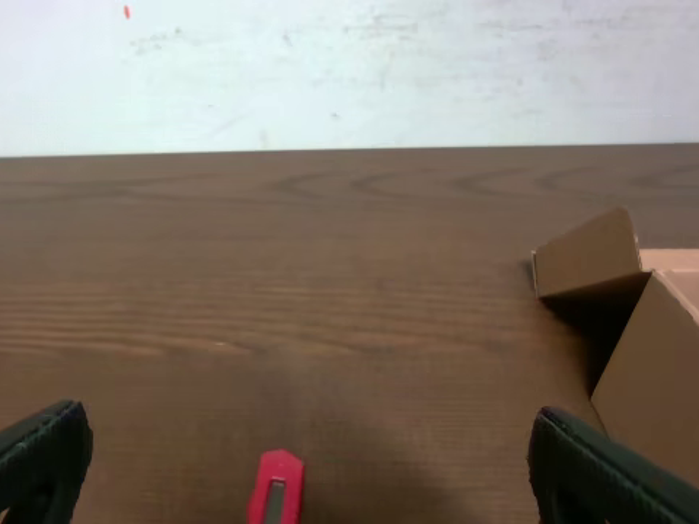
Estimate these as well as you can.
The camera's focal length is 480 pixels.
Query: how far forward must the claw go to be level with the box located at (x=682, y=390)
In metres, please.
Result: roughly 0.096 m
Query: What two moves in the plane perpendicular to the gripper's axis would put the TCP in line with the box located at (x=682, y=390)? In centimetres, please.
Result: 17.2 cm right / 7.4 cm down
